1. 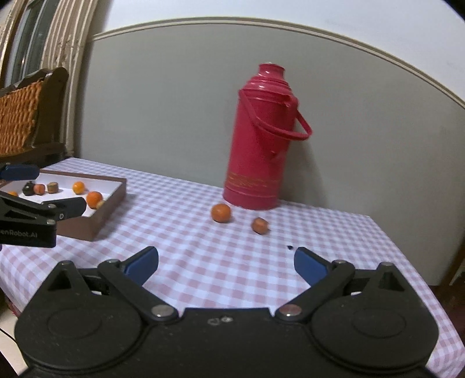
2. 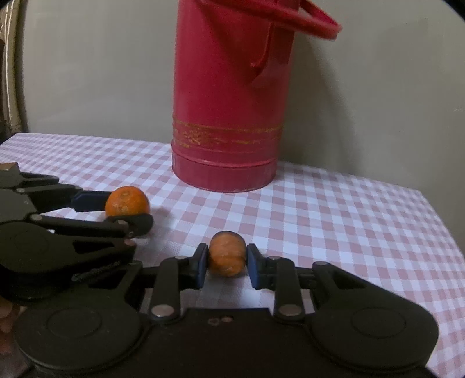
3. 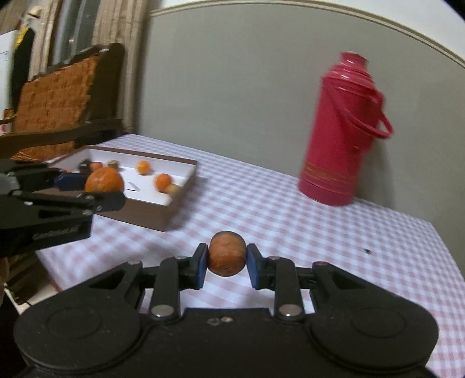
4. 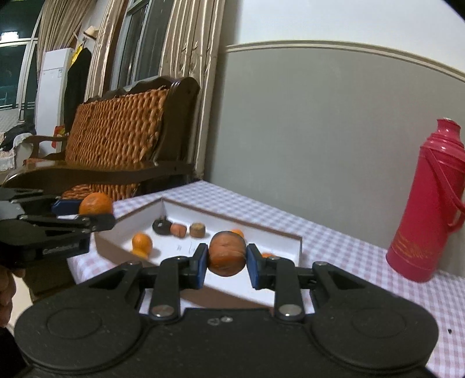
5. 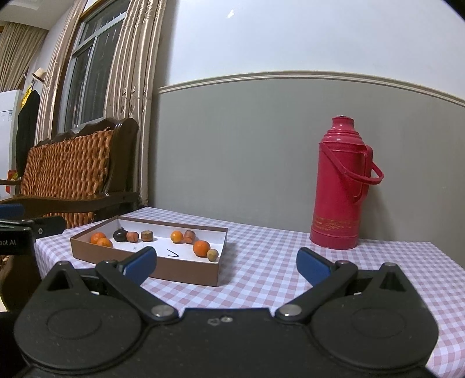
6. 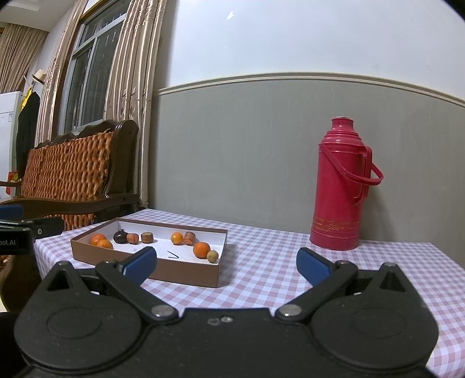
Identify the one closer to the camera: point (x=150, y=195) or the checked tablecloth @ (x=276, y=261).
The checked tablecloth @ (x=276, y=261).

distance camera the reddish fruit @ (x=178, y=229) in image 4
42 cm.

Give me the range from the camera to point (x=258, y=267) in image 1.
32 cm.

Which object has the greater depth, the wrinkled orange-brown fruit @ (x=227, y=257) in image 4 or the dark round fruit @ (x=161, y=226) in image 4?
The dark round fruit.

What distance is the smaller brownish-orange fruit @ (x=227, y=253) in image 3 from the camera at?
13 cm.

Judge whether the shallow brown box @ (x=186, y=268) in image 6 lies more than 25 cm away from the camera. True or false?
True.

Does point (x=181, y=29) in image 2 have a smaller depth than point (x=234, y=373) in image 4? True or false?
False.

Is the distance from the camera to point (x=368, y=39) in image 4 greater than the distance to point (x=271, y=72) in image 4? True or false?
False.

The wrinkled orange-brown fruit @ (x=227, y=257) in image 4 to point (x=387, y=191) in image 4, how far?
57 cm.

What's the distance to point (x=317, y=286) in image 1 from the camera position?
7 cm.

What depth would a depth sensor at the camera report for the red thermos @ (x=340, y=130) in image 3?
41 cm.

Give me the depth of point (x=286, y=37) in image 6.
68 cm.

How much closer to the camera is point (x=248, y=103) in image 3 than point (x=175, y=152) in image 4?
17 cm.

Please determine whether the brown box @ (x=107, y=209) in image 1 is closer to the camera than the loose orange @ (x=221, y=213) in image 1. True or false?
True.

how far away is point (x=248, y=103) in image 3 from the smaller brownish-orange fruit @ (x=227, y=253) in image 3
60 cm.

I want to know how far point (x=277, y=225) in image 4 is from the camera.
56 cm.

